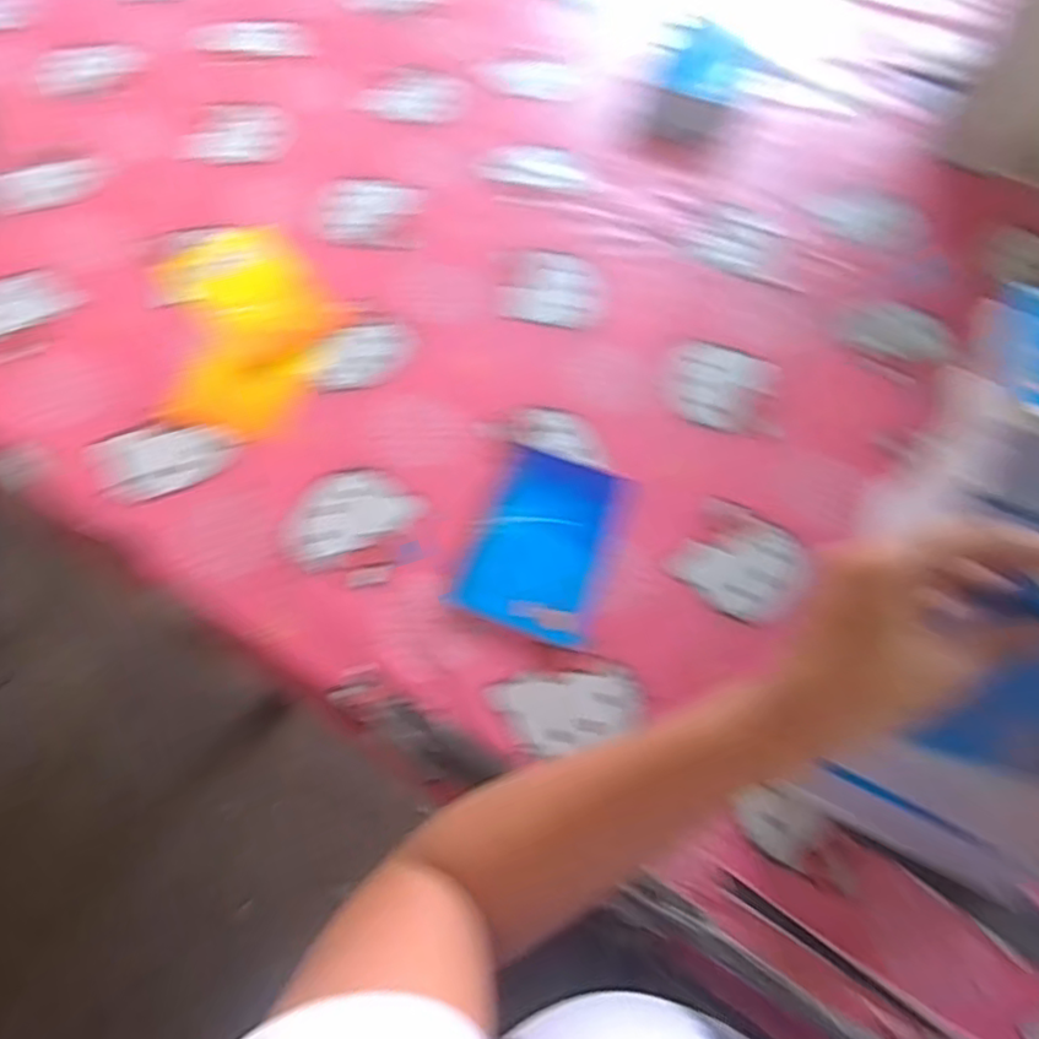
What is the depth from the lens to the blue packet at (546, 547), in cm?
50.6
